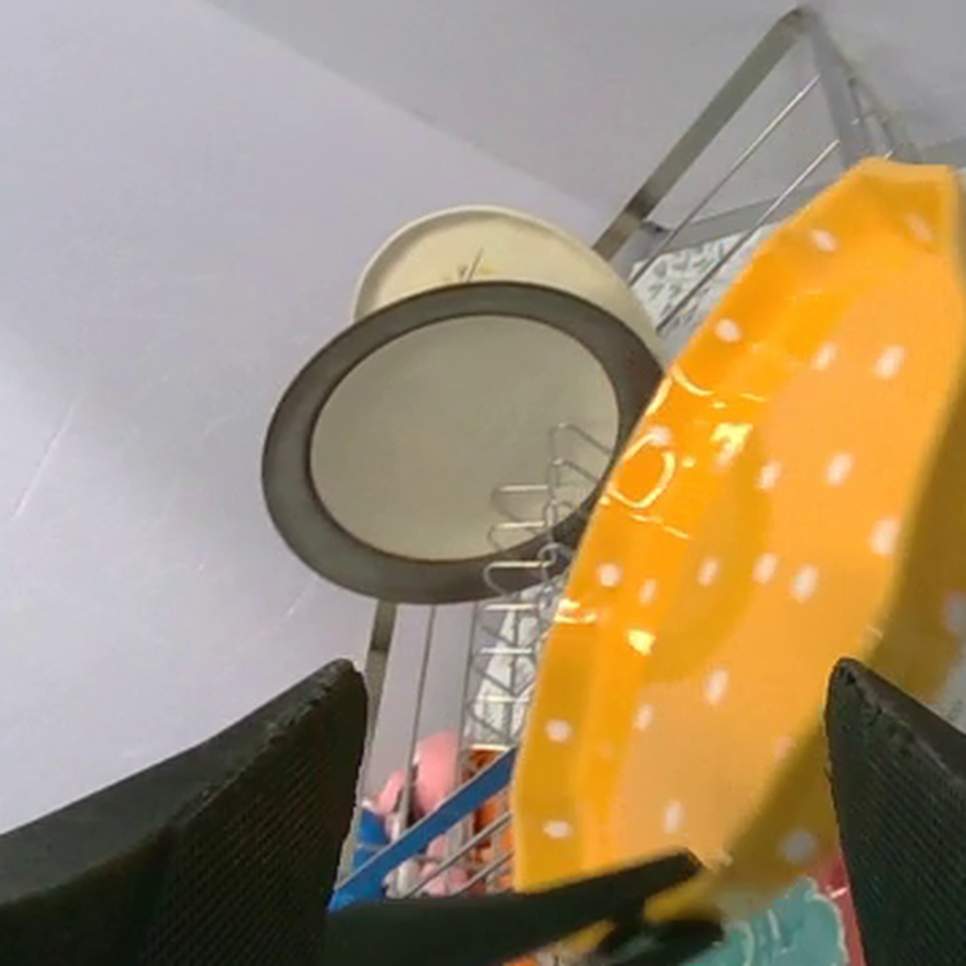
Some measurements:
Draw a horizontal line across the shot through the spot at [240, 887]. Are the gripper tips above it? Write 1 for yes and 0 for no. 1
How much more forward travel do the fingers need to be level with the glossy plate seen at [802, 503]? 3.0 inches
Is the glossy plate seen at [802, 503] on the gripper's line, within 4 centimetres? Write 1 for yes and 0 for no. 0
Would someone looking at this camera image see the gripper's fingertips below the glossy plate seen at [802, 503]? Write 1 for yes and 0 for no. 1
